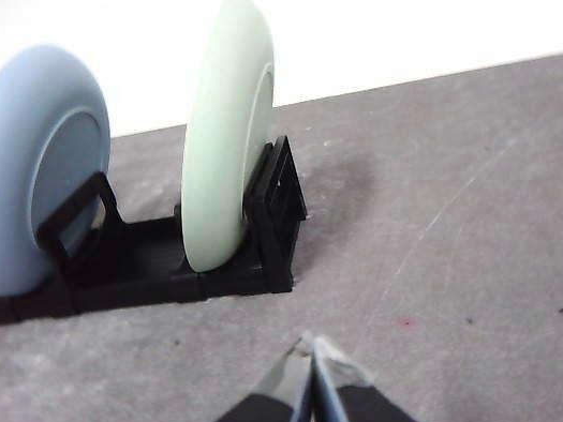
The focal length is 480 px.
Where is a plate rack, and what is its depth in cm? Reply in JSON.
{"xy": [157, 262], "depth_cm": 42.7}
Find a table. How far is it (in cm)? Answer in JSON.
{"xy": [477, 246], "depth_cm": 35.3}
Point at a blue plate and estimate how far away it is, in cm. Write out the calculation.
Location: (30, 172)
Endpoints: (36, 46), (36, 288)
Size in pixels = 288 − 46 = 242 px
Real size ≈ 17.9 cm
Distance from the camera = focal length × real size / size in pixels = 480 × 17.9 / 242 = 35.5 cm
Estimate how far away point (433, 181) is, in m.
0.45
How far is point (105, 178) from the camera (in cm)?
44.2
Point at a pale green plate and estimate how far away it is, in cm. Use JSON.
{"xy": [222, 133], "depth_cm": 27.7}
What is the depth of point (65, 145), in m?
0.36
